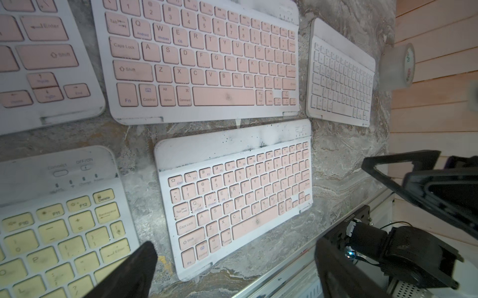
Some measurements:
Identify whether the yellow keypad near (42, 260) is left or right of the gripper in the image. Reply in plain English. For the yellow keypad near (42, 260), it's left.
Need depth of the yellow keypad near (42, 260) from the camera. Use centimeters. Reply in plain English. It's 12.5 centimetres away.
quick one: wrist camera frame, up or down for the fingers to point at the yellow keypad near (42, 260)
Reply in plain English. Move down in the image.
